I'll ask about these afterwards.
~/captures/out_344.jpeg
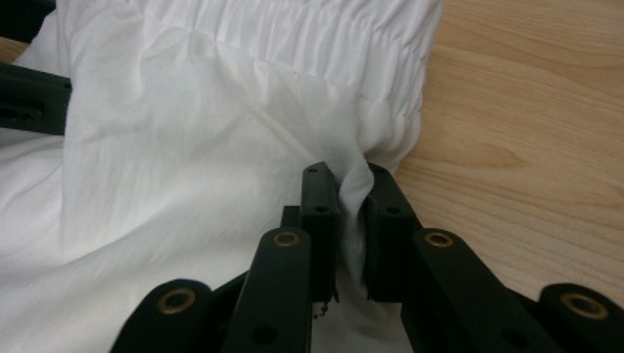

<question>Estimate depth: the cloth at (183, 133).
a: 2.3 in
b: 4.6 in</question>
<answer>b</answer>
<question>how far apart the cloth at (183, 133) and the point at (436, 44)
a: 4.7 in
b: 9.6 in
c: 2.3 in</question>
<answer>a</answer>
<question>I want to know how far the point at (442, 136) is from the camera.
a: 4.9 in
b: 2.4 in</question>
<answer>a</answer>
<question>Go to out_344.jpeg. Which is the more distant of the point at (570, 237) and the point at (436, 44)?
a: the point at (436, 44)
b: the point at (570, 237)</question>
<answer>a</answer>
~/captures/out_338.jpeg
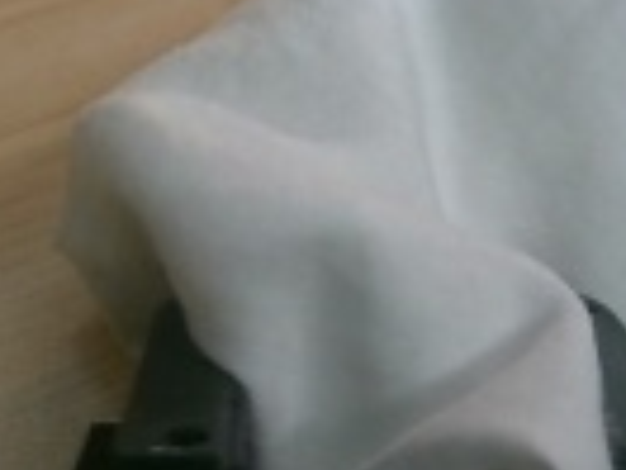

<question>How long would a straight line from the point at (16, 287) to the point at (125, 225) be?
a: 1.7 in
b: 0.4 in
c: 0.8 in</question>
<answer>c</answer>
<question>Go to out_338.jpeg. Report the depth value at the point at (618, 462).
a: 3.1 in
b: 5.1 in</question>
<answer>a</answer>
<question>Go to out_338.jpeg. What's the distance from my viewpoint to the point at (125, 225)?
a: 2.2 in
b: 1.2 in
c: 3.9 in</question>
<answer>c</answer>
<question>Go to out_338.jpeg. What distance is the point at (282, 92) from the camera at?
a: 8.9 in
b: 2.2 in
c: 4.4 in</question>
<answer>c</answer>
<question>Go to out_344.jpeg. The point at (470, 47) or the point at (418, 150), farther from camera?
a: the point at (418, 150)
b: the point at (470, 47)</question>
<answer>b</answer>
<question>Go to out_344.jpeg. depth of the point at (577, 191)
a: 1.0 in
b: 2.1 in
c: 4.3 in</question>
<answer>c</answer>
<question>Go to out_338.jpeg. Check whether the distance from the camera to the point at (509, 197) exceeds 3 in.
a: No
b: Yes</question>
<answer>b</answer>
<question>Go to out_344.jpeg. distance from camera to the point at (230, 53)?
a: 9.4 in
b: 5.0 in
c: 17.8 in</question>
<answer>b</answer>
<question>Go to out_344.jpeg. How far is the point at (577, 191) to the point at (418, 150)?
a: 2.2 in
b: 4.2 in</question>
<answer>a</answer>
